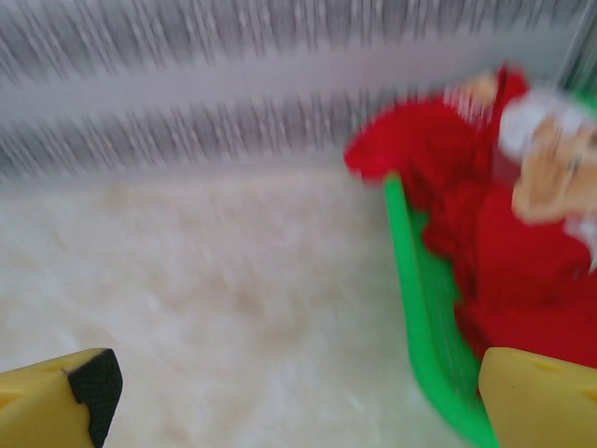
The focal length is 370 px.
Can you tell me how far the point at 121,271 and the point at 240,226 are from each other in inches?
5.84

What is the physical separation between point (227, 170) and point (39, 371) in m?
0.471

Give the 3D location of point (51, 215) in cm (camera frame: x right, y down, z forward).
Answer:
(-35.2, -1.8, 51.8)

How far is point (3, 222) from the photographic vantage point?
51.7 cm

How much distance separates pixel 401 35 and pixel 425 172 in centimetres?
15.9

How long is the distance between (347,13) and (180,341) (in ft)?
1.250

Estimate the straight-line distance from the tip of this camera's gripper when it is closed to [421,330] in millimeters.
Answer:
171

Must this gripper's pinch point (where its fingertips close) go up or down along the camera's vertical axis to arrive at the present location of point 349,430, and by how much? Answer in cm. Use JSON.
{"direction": "down", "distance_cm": 12.4}

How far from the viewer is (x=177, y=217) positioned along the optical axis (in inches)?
19.18

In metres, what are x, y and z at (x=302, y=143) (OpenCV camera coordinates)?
(0.006, -0.116, 0.502)

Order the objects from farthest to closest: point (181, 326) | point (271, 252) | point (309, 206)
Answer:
point (309, 206), point (271, 252), point (181, 326)

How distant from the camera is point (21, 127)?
1.573 feet

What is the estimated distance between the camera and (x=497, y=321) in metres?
0.274

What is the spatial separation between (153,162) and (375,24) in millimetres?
341

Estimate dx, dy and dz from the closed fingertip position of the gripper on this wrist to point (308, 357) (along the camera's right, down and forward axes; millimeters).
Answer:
(8, 83, 240)

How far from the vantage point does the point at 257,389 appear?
12.48 inches

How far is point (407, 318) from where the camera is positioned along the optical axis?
0.250 m

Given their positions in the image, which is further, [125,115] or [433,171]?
[125,115]

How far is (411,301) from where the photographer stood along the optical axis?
25.7 centimetres

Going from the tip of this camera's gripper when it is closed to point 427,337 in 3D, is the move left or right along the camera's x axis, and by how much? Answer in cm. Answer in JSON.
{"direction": "right", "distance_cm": 8.3}

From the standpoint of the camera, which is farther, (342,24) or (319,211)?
(319,211)

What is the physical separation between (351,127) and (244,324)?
0.941 ft

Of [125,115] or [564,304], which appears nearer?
[564,304]

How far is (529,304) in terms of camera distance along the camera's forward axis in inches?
11.26

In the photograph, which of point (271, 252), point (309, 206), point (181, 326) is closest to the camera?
point (181, 326)

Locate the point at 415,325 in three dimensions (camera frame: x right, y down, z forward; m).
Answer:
(0.078, 0.065, 0.245)

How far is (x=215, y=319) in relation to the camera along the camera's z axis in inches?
14.58
